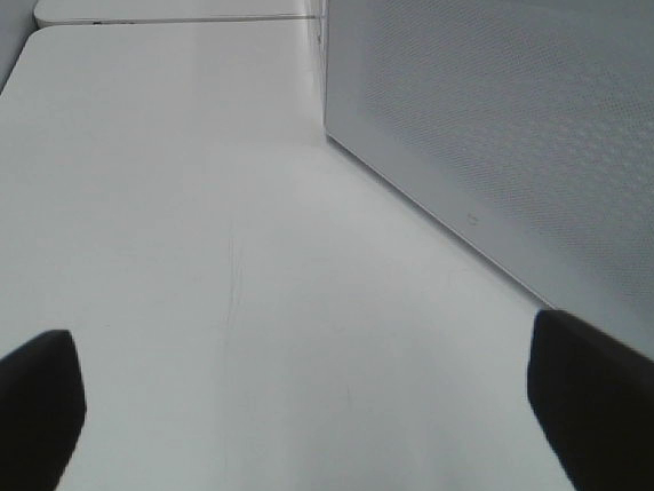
the point at (x=406, y=364) range from camera (centimetres) = 40.6
the point at (x=130, y=395) camera depth (centimetres) = 39.2
the point at (x=333, y=356) observed depth (centimetres) = 41.0
the point at (x=287, y=26) z distance from camera (centimetres) = 68.4
d(the point at (x=406, y=364), the point at (x=130, y=395)) (centimetres) = 19.3
true distance the point at (x=446, y=460) to the point at (x=287, y=26) (centimetres) = 52.8
d(the point at (x=387, y=28), the point at (x=156, y=379)) (centimetres) = 30.2
